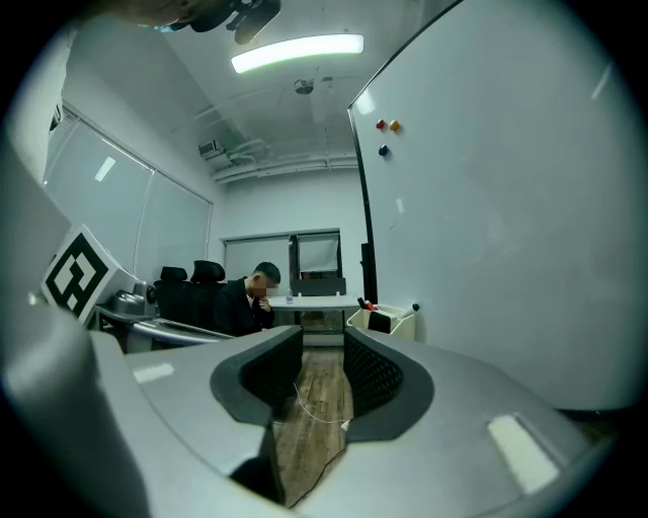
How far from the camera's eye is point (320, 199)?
7.835 ft

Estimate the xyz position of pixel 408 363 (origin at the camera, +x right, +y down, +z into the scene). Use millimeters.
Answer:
(39, 51, 57)

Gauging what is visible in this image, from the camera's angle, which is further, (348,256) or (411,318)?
(348,256)

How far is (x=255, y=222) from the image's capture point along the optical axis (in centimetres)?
245.0

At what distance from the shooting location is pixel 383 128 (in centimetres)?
34.0

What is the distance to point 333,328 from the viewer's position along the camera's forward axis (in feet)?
8.013

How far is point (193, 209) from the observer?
1.902 metres

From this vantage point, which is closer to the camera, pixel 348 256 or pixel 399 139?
pixel 399 139

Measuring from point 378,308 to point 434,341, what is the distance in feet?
0.483

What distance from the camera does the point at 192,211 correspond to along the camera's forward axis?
188.0 cm

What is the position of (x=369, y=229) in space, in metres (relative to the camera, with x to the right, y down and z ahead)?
(0.124, -0.071, 0.412)

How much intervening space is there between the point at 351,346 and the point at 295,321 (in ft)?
8.631

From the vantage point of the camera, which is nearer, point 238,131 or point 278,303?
point 278,303

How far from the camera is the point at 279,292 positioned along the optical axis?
7.971 feet

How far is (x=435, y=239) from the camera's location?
0.799ft

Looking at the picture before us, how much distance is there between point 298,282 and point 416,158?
214.3 centimetres

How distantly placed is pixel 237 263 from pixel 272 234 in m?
0.875
